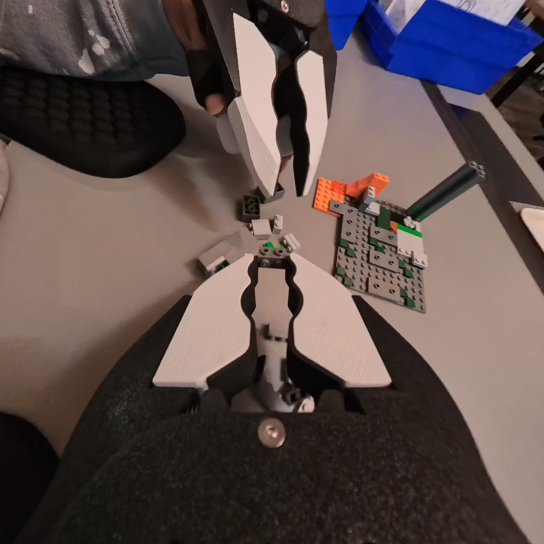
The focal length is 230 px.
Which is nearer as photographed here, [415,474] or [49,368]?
[415,474]

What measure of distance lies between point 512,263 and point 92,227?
45.8cm

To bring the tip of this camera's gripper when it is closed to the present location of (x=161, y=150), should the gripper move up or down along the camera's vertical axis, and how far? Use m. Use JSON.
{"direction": "up", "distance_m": 0.107}

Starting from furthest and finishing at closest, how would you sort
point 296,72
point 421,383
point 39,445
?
1. point 296,72
2. point 39,445
3. point 421,383

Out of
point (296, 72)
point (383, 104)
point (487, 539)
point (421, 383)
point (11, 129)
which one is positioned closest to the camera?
point (487, 539)

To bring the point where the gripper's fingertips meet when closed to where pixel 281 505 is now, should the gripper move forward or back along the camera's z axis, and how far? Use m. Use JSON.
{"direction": "back", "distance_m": 0.104}

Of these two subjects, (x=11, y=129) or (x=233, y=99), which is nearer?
(x=233, y=99)

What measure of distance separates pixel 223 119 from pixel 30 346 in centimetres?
19.1

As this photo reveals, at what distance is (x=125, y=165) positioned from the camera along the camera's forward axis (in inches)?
7.82

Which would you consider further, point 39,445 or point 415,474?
point 39,445

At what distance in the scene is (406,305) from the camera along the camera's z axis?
21.4 centimetres

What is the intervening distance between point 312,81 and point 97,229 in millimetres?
191

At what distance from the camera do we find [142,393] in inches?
2.38

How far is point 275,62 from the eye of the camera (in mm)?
137

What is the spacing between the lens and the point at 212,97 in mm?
142

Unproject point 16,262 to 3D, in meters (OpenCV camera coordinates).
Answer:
(-0.175, -0.007, 0.156)

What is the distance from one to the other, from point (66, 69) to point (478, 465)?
1.191 ft

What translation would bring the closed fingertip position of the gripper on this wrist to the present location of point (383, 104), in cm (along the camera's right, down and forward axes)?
(19.0, -27.6, 24.5)

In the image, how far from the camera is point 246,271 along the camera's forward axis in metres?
0.111

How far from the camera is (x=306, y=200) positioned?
248 millimetres

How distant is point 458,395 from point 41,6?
46.1cm

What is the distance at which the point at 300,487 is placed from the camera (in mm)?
42

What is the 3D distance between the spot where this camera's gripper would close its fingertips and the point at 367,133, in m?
0.309

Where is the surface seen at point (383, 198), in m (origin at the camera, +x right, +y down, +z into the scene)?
(0.137, -0.091, 0.281)

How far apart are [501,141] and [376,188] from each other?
41.6 cm

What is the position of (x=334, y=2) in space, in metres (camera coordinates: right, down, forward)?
(0.096, -0.413, 0.351)

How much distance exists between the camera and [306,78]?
0.494ft
